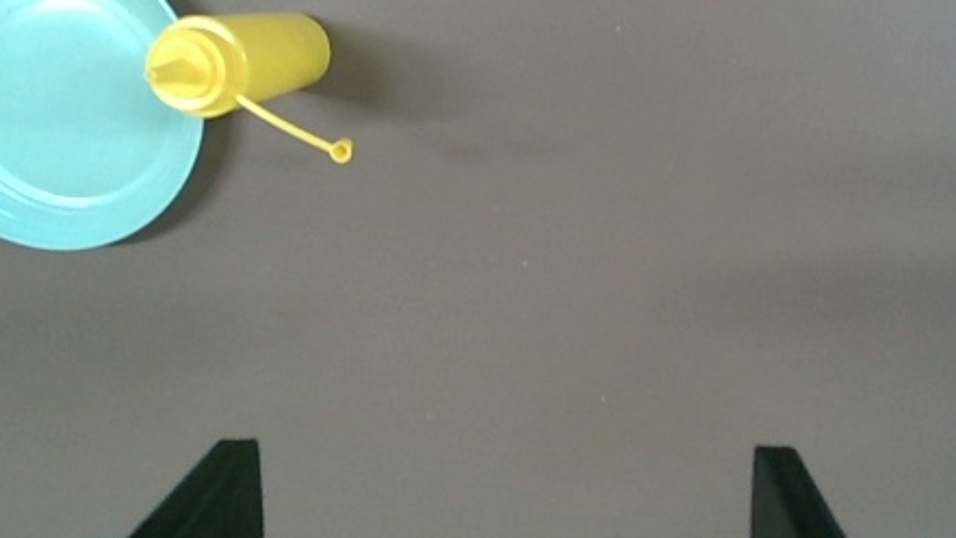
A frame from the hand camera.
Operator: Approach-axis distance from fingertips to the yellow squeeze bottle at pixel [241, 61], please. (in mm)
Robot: 246 millimetres
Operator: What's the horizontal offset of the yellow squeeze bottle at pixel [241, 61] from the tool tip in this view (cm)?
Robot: left by 14.3 centimetres
